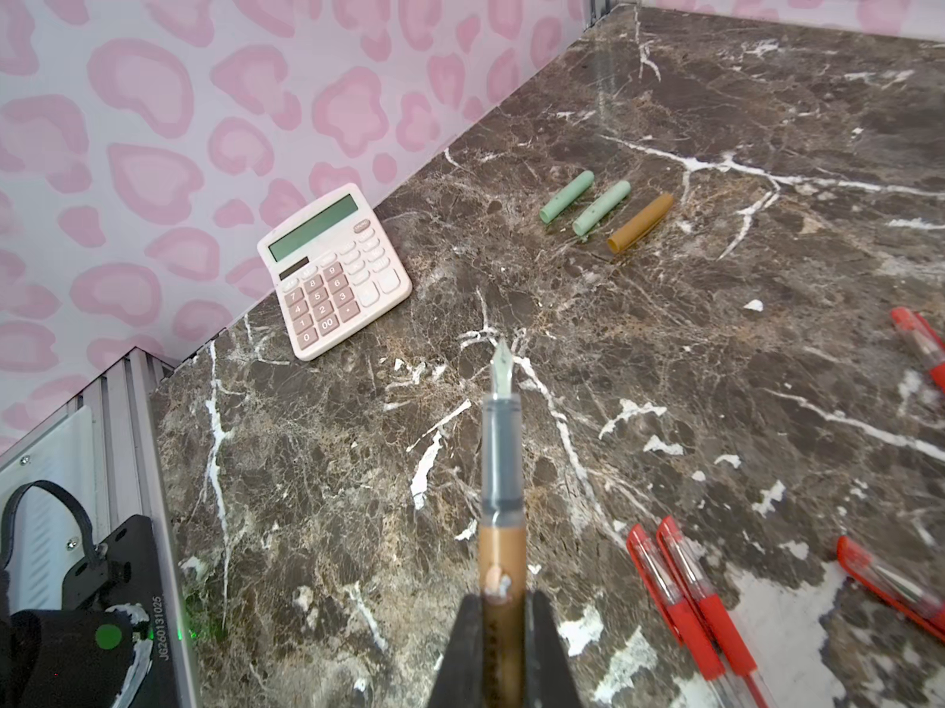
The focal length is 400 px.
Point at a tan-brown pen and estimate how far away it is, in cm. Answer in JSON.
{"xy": [504, 519], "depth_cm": 9.1}
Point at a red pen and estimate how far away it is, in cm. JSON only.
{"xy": [937, 616], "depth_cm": 16.5}
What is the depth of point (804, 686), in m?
0.173
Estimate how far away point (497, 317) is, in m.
0.324
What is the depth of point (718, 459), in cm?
22.6
